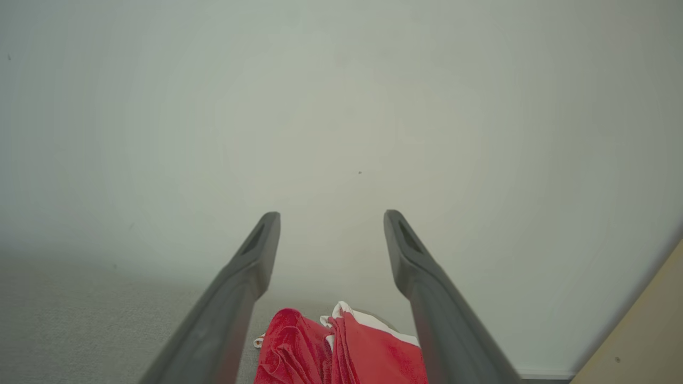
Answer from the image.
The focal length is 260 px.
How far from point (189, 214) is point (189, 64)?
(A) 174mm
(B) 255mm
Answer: (B)
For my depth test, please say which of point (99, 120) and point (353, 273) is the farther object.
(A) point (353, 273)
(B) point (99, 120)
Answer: (A)
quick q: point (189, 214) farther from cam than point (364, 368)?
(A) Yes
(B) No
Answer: (A)
